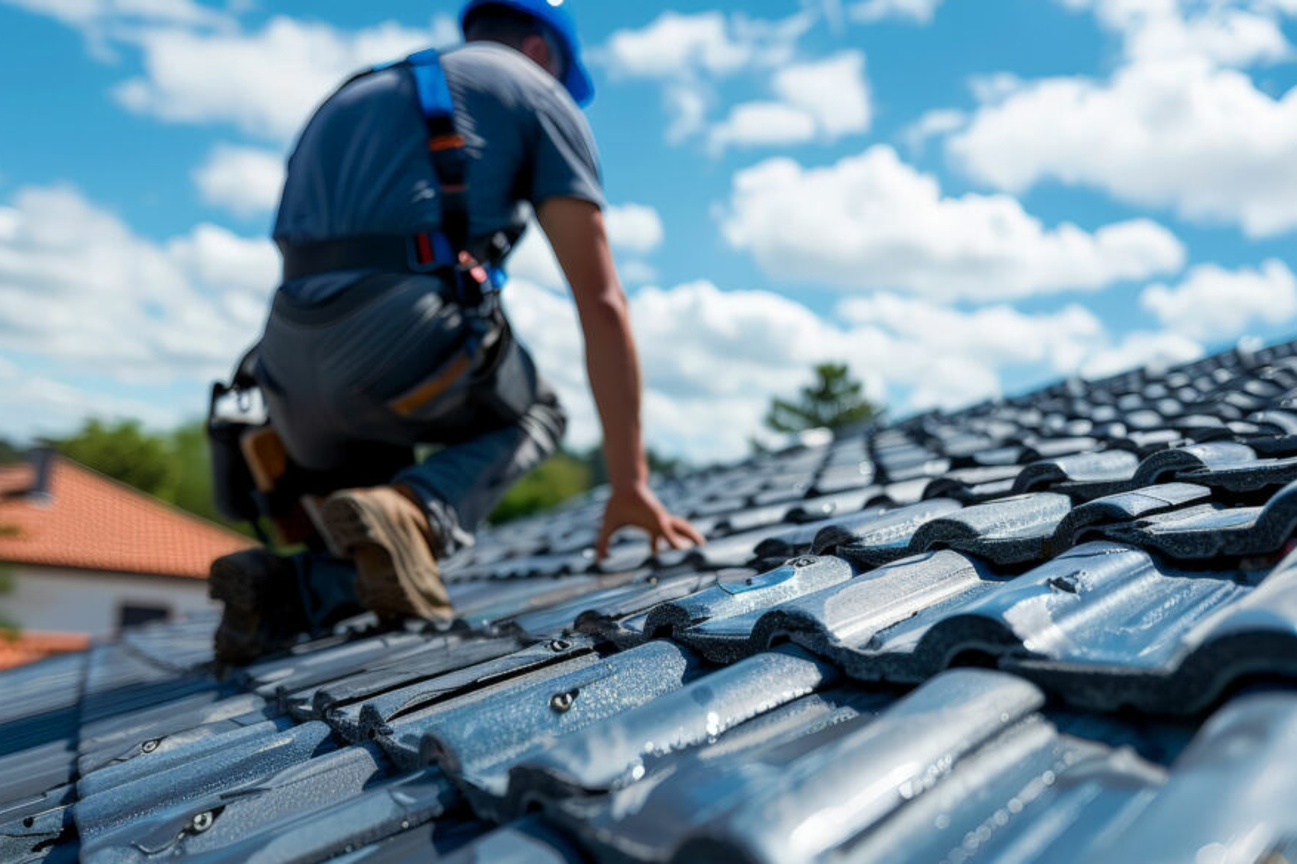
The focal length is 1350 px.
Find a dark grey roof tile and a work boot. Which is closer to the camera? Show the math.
Dark grey roof tile: at (867, 802), depth: about 88.0 cm
Work boot: at (388, 552), depth: about 188.6 cm
Depths: 88.0 < 188.6
Answer: dark grey roof tile
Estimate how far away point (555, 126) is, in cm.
183.0
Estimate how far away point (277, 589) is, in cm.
206.7
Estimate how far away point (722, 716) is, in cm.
106.1
